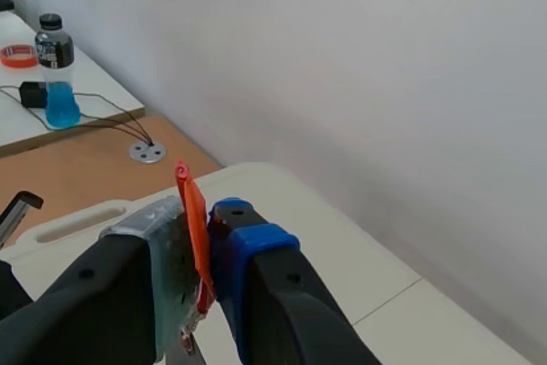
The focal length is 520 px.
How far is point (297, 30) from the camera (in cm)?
76.5
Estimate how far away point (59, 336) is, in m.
0.074
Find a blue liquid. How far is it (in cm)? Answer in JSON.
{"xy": [61, 108], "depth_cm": 106.6}
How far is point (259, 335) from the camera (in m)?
0.097
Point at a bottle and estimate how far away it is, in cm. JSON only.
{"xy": [56, 49], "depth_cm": 96.6}
